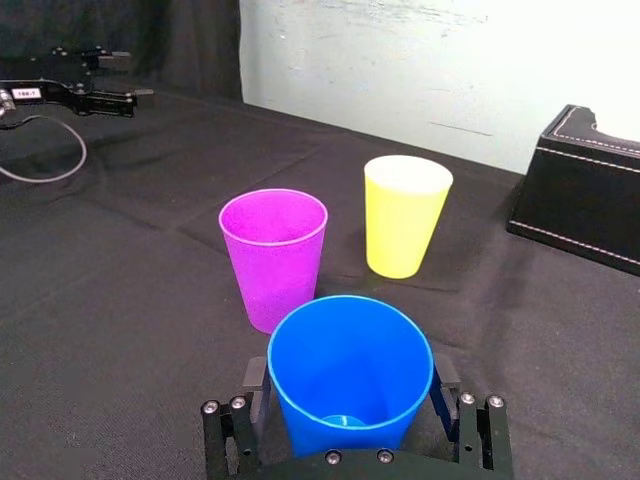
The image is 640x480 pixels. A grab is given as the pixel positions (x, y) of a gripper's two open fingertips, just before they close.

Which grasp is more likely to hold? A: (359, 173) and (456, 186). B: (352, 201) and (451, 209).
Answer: B

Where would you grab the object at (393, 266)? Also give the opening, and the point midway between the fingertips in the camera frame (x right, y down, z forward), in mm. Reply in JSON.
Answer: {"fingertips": [[348, 200], [458, 217]], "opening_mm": 84, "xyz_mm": [60, -28, 299]}

